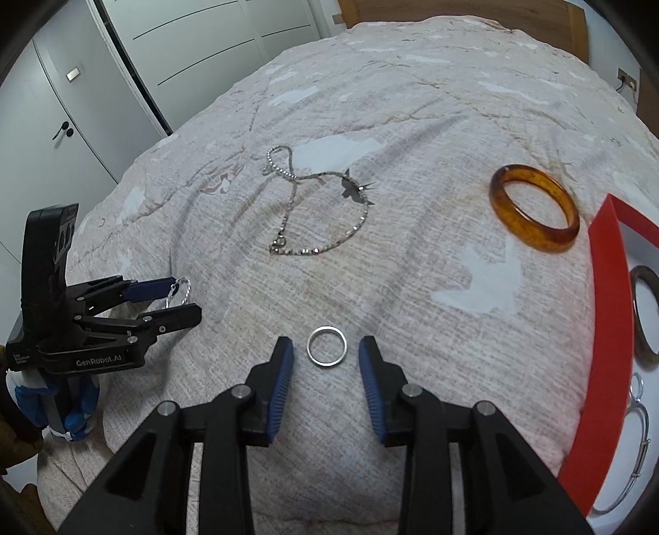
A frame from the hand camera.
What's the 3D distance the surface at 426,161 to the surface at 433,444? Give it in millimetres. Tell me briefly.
The distance separating the surface at 426,161 and the surface at 433,444 is roughly 182 millimetres.
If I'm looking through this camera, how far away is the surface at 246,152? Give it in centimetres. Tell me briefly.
The distance between the lens and the surface at 246,152 is 25.9 centimetres.
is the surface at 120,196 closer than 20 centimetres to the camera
No.
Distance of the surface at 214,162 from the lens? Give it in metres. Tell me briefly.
Measured from the camera, the surface at 214,162 is 0.268 metres away.
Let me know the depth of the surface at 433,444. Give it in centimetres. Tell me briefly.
The estimated depth of the surface at 433,444 from the camera is 5.3 centimetres.
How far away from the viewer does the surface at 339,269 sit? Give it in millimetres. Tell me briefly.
The surface at 339,269 appears at a camera distance of 142 millimetres.
